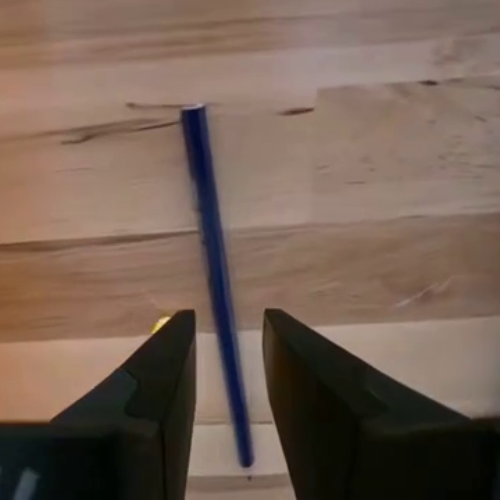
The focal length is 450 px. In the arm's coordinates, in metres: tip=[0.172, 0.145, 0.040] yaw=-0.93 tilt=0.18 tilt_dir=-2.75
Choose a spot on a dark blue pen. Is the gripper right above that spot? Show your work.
Dark blue pen: at (211, 250)
Spot straight below the gripper: (230, 226)
Error right in the picture ≈ -0.006 m
Error up in the picture ≈ -0.009 m
Picture right, in the arm's axes = (cos(yaw), sin(yaw)) = (cos(-0.93), sin(-0.93)) = (0.598, -0.802)
Picture up, in the arm's axes = (-sin(yaw), cos(yaw)) = (0.802, 0.598)
Move = error right × picture right + error up × picture up = -0.006 × (0.598, -0.802) + (-0.009) × (0.802, 0.598) = (-0.011, -0.001) m
Target = tip + move = (0.172, 0.145) + (-0.011, -0.001) = (0.161, 0.144) m
Length of the move = √((-0.011)² + (-0.001)²) = 0.011 m
Lined up (within 0.02 m)? 0.011 < 0.02, so yes
